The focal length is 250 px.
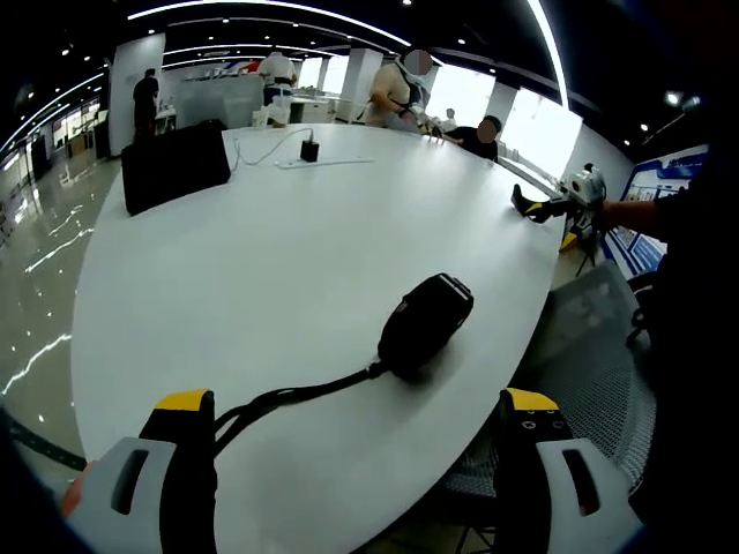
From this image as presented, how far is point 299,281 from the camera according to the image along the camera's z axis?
10.95 inches

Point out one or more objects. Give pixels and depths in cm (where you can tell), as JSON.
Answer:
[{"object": "strap", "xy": [289, 398], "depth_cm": 17.7}, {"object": "grey mesh chair", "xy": [590, 345]}, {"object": "tape measure", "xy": [426, 324], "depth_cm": 17.5}]

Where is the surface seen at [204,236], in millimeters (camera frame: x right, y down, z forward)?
(-231, -65, 297)

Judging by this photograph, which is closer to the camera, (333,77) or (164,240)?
(164,240)

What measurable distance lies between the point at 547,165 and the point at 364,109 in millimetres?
4527

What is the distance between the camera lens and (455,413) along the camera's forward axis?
0.649 feet

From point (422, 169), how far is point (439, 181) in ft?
0.320

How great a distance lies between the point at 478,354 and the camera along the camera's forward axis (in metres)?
0.255

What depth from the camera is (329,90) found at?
4.985 meters

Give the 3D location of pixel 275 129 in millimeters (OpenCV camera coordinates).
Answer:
(-375, -637, 844)

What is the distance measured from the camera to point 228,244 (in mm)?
296

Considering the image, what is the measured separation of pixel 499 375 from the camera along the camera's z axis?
9.39 inches

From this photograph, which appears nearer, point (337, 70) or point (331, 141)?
point (331, 141)

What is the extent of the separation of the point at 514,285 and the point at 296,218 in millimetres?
389

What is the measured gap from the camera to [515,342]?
280mm

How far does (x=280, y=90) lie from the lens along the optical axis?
196.8 centimetres

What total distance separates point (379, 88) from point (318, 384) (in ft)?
5.786

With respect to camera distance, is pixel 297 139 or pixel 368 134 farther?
pixel 368 134
